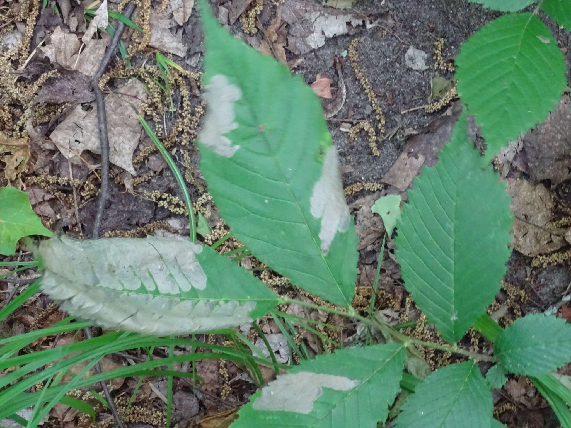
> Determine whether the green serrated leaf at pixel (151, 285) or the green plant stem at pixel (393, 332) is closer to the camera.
The green serrated leaf
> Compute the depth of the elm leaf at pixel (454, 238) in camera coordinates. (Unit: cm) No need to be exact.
22 cm
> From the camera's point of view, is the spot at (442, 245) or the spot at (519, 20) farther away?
The spot at (519, 20)
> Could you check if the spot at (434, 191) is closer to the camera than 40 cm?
Yes
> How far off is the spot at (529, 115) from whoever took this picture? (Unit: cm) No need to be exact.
26 cm
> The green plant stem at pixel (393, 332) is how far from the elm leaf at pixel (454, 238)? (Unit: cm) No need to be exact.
6 cm
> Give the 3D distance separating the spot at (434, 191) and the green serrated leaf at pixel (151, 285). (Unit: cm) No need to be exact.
13 cm
